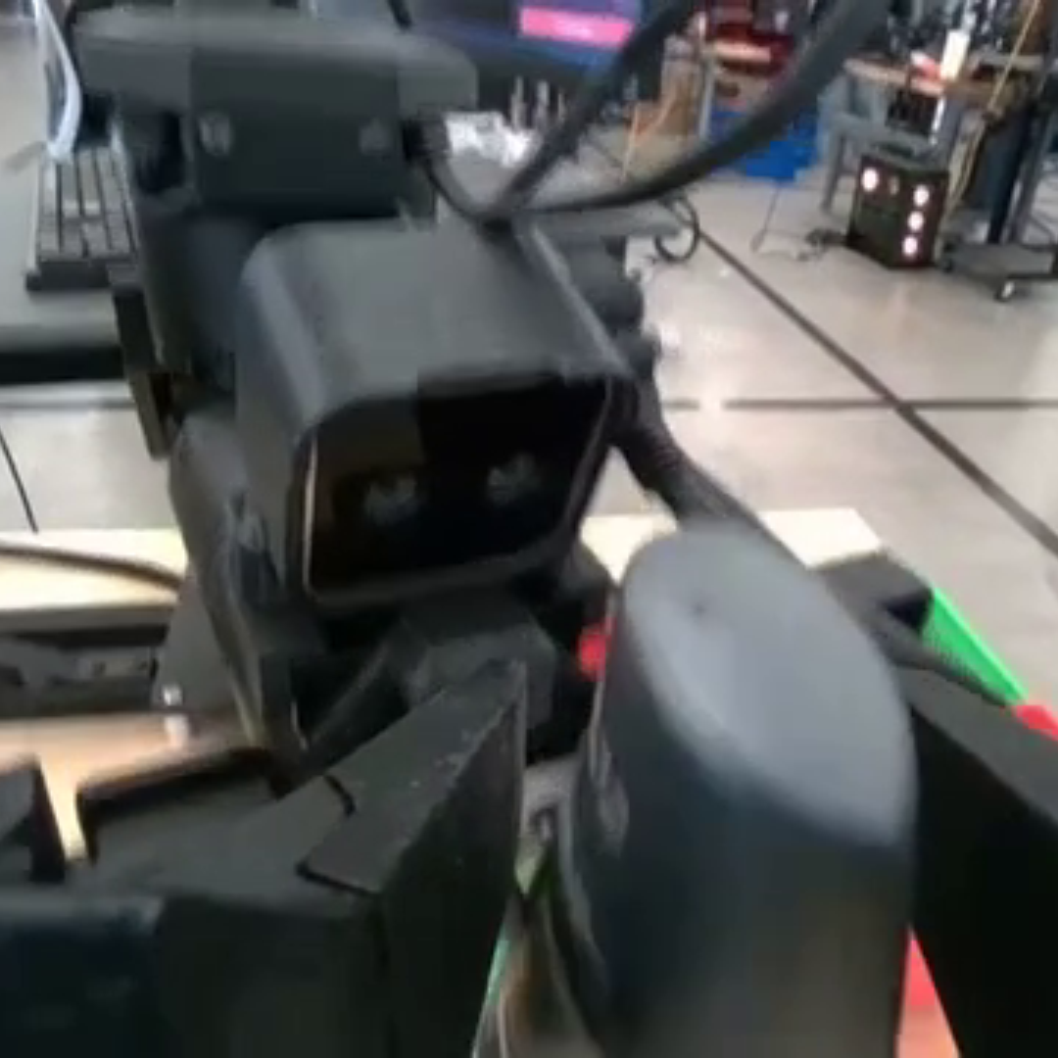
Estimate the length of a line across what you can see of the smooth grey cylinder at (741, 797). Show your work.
True span ≈ 2.8 cm
Edges: (576, 786), (914, 809)
Span in the image = sqrt((914 - 576)^2 + (809 - 786)^2) = 339 px
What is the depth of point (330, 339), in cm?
12.4
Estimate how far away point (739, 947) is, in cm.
7.1
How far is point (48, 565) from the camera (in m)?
0.584
